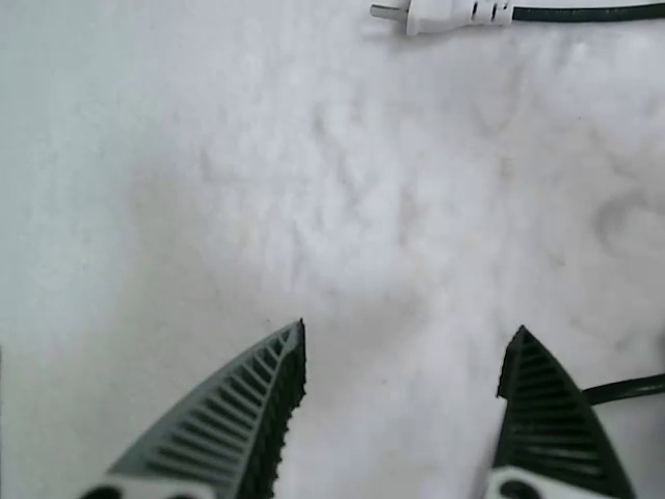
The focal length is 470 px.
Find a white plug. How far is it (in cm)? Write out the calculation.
Position in the image: (426, 16)
Opposite edges: (376, 17), (511, 17)
Apparent size = 511 - 376 = 135 px
True size ≈ 5.2 cm
Depth = focal length × true size / apparent size = 470 × 5.2 / 135 = 18.1 cm
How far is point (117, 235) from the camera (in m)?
0.202
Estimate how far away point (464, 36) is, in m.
0.180
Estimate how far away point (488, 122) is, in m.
0.172
